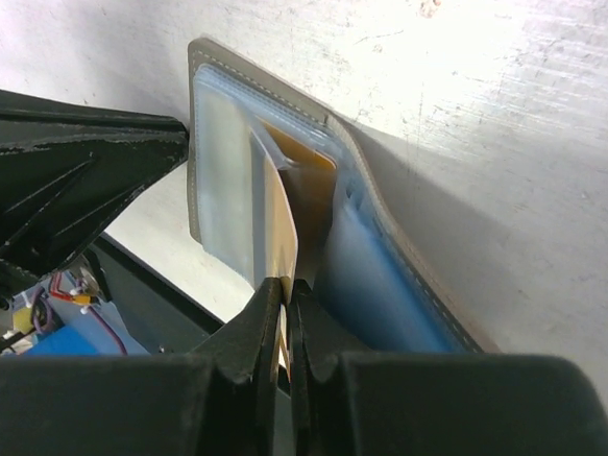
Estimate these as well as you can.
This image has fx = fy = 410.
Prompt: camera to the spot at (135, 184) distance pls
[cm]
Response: 16.5

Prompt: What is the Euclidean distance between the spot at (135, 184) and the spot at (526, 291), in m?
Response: 0.143

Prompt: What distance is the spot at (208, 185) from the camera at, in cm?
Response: 18.5

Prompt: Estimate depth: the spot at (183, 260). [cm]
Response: 24.9

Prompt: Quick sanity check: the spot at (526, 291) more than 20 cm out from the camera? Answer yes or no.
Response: no

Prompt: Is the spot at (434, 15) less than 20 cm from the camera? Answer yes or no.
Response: yes

